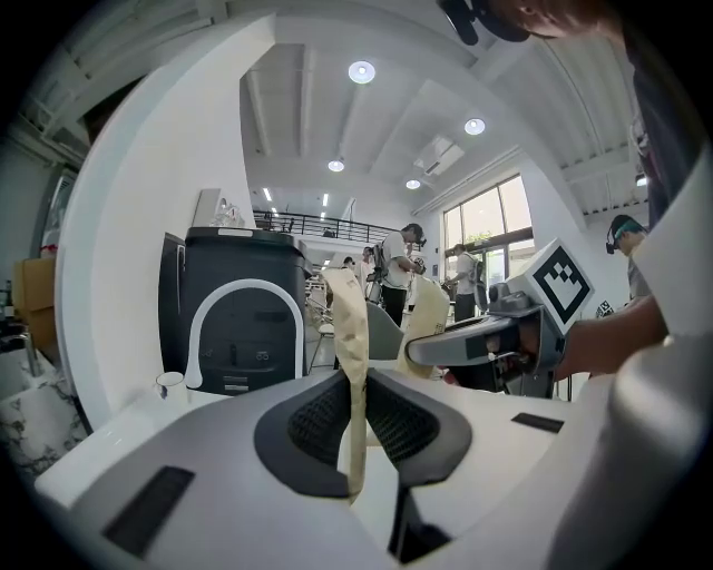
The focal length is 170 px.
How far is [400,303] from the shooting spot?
1788 millimetres

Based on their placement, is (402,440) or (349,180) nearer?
(402,440)

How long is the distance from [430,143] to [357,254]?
4.389m

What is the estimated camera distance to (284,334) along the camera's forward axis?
628 mm

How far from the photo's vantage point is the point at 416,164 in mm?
4565

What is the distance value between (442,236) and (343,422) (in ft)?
23.289

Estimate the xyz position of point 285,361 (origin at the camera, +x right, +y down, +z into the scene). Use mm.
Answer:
(-281, 302, 625)

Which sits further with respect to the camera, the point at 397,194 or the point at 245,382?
the point at 397,194

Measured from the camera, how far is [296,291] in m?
0.686

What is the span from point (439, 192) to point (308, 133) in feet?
15.675

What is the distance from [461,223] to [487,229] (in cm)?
109.0

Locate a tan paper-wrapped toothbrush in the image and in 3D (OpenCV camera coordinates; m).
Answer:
(348, 324), at (-0.004, 0.020, 0.091)

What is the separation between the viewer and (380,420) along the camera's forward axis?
8.2 cm

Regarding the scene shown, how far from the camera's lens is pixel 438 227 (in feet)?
19.615

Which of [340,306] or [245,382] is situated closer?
[340,306]

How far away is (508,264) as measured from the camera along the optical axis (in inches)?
146.44

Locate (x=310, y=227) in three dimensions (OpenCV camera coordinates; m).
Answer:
(-1.702, -2.270, 6.105)

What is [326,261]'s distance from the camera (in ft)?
20.307
